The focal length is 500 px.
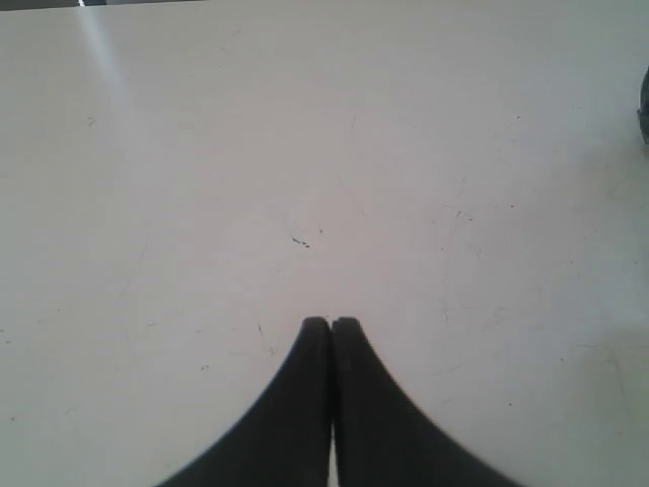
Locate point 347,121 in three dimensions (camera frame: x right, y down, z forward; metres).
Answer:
(0.021, -0.085, 0.424)

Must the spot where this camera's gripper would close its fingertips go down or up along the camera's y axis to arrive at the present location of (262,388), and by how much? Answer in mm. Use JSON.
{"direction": "down", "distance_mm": 48}

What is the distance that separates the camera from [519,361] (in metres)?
0.245

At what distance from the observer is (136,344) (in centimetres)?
26.2

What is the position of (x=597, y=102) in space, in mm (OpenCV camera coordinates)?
(234, -100, 430)

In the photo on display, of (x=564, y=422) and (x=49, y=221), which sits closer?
(x=564, y=422)

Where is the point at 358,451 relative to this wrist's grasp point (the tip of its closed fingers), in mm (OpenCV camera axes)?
(3, -1, -52)

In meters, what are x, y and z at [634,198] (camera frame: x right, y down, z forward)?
(0.205, -0.015, 0.332)

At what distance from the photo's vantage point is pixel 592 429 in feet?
0.719

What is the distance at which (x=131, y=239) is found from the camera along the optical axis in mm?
321

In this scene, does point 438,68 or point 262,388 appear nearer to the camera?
point 262,388

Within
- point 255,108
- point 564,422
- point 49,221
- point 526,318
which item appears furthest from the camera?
point 255,108

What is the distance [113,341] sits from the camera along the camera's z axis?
26.4 centimetres

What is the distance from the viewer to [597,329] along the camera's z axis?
0.845ft

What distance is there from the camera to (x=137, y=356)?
0.256 metres

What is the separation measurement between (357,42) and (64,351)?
428 mm

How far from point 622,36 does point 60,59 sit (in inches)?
23.56

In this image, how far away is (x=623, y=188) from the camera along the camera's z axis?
1.117 feet

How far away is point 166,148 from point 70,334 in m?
0.178

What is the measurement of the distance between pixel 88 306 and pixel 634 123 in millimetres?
419

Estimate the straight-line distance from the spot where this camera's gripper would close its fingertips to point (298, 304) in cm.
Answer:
15.9

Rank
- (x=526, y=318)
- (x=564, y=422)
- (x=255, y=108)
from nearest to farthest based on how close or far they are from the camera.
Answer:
(x=564, y=422) → (x=526, y=318) → (x=255, y=108)

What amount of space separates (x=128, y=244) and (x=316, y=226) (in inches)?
4.74

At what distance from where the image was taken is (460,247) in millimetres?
306

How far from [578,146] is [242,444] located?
0.379 meters

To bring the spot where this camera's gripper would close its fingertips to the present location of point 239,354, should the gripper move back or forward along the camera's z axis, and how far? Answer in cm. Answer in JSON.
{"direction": "forward", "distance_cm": 13.5}
